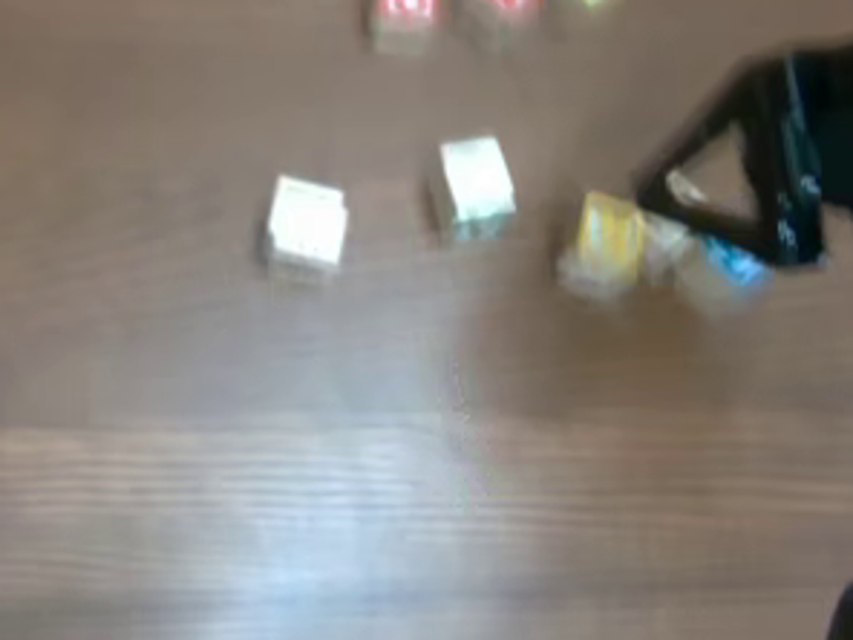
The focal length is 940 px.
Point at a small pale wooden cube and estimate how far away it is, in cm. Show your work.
Pixel: (471, 185)
Edge pixels: (462, 139), (482, 238)
Size in the image = sqrt((482 - 462)^2 + (238 - 139)^2) = 101 px
Actual size ≈ 4.8 cm
Distance = focal length * actual size / size in the image = 940 * 4.8 / 101 = 44.7 cm
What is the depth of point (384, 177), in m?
0.45
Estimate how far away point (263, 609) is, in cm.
38.3
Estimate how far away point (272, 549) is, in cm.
39.1
